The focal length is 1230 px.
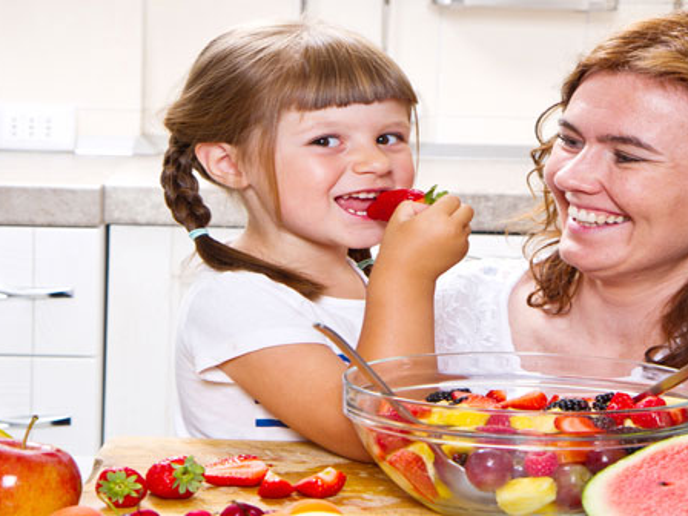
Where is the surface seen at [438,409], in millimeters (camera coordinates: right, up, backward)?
(77, -123, -1004)

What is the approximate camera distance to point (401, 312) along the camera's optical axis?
1417 millimetres

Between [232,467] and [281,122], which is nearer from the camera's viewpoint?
[232,467]

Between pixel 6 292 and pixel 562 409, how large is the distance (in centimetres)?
174

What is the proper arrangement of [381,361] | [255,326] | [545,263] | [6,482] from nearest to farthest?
[6,482]
[381,361]
[255,326]
[545,263]

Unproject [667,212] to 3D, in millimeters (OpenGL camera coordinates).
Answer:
(402, 56, -1523)

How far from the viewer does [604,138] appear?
5.06ft

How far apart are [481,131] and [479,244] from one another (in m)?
0.82

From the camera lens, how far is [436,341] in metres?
1.85

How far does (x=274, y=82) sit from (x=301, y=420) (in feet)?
1.63

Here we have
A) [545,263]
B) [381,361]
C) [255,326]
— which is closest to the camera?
[381,361]

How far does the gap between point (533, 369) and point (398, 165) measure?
482 millimetres

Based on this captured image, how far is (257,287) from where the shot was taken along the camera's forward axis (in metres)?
1.53

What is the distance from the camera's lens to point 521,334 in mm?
1781

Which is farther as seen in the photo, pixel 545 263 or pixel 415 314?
pixel 545 263

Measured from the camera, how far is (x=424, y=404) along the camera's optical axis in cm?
101

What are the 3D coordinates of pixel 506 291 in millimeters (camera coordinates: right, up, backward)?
(243, -50, -1842)

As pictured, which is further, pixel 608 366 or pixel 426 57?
pixel 426 57

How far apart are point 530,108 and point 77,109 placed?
121 cm

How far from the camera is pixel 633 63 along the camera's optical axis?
5.10 feet

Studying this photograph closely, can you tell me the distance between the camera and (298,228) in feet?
5.41

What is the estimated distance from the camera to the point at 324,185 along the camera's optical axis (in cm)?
161

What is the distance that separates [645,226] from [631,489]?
63 centimetres
